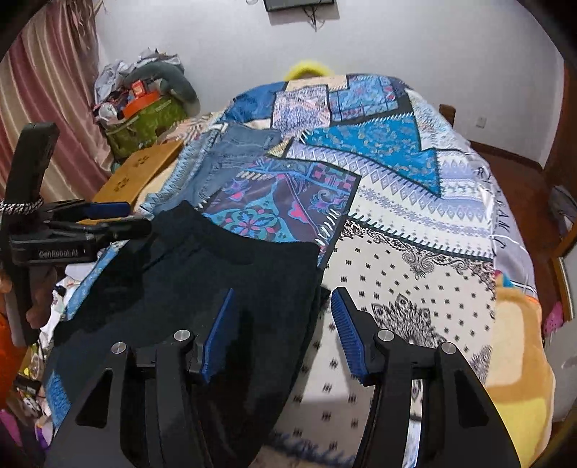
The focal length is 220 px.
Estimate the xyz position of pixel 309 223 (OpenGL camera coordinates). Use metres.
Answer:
(0.033, 0.020, -0.268)

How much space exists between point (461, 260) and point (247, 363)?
0.27 metres

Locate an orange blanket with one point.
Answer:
(519,342)

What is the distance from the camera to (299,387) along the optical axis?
0.437 feet

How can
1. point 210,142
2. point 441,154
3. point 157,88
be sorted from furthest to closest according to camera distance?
point 157,88 → point 210,142 → point 441,154

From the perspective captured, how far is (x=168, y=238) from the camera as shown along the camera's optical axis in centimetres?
21.2

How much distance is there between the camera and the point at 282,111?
0.57m

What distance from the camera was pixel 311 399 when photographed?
12.5cm

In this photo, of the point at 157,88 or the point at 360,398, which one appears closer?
the point at 360,398

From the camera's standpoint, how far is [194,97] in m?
1.35

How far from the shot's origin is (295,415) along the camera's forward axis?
115 mm

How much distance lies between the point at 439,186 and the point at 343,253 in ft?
0.80

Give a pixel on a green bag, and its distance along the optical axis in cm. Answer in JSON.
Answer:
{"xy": [144, 122], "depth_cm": 114.6}

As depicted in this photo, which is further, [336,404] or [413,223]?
[413,223]

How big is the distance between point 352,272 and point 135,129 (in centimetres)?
167.5

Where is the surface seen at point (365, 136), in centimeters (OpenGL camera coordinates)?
(15.0, 18.4, -35.0)

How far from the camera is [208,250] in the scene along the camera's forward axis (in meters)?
0.20

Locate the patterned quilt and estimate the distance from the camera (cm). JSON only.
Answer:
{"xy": [415, 216], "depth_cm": 27.8}

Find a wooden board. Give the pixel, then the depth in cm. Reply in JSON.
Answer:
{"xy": [141, 173], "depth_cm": 64.6}

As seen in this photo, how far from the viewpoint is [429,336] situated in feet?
0.57

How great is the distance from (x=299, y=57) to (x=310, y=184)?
4.230ft
